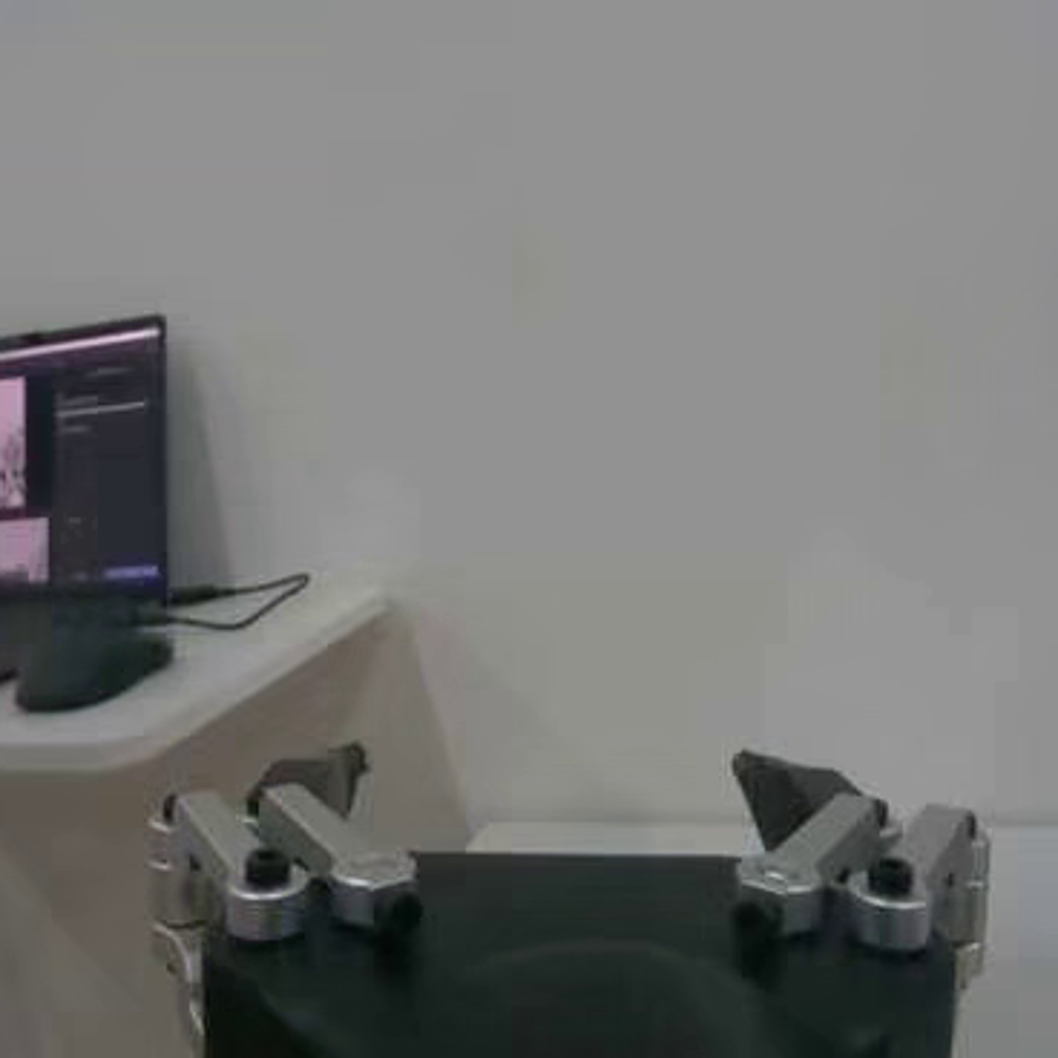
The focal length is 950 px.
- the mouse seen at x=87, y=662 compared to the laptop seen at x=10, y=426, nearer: the mouse
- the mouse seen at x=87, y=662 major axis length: 9.0 centimetres
